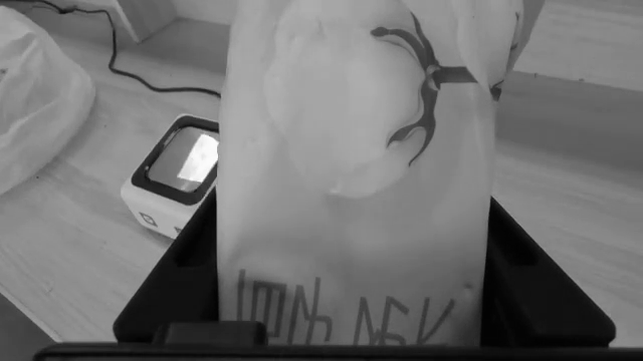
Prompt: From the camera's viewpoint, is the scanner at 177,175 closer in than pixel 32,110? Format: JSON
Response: {"result": true}

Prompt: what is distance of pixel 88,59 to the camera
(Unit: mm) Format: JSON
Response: {"result_mm": 608}

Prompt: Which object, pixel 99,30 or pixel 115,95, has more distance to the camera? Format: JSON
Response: {"result": "pixel 99,30"}

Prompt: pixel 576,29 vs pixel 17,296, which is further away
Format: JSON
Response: {"result": "pixel 576,29"}

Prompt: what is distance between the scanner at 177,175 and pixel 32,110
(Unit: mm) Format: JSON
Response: {"result_mm": 243}

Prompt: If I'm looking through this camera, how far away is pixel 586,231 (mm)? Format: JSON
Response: {"result_mm": 280}

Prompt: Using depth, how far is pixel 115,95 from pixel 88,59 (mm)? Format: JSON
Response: {"result_mm": 174}

